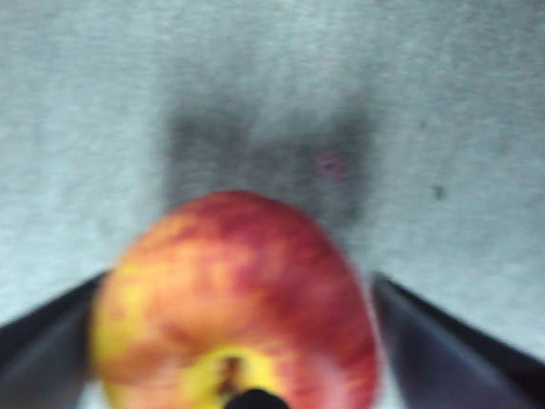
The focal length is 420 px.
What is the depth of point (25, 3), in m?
0.15
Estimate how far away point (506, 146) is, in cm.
14.0
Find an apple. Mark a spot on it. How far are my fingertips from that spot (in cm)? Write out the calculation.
Where the fingertips would meet: at (250, 280), depth ≈ 13.4 cm
Apple: at (234, 299), depth ≈ 8.6 cm
Ahead = object depth − fingertip depth = 8.6 − 13.4 = -4.8 cm
Right of the fingertips ≈ -0.3 cm
Down from the fingertips ≈ -0.5 cm
Straight-line distance = √(ahead² + right² + down²) = √((-4.8)² + (-0.3)² + (-0.5)²) = 4.8 cm
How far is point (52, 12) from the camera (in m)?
0.15
